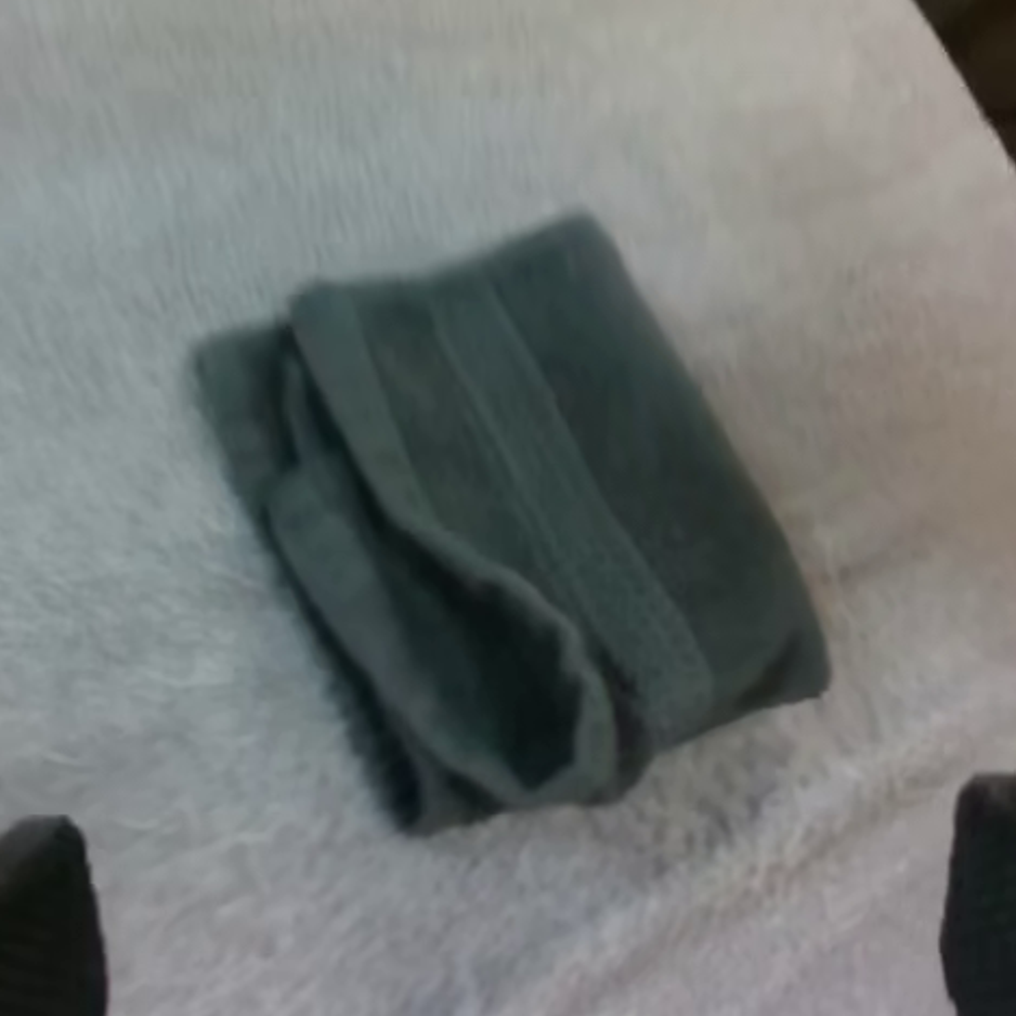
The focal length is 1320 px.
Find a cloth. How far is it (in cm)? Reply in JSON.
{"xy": [518, 518], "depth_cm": 36.3}
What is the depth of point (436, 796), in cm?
32.3
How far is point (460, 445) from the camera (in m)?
0.37
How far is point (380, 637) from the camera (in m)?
0.33
